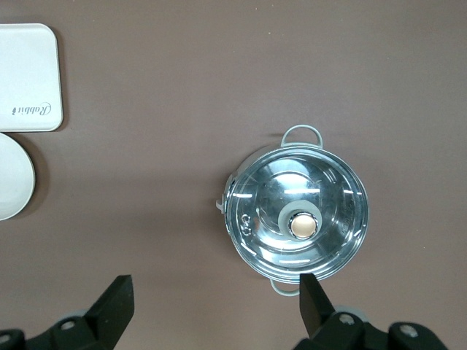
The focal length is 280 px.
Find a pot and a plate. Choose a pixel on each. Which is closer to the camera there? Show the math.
Pot: at (295, 219), depth ≈ 43.5 cm
Plate: at (13, 186), depth ≈ 61.7 cm
Compare the depths: 43.5 < 61.7
Answer: pot
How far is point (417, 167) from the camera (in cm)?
59.2
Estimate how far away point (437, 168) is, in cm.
59.0
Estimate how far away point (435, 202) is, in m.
0.60
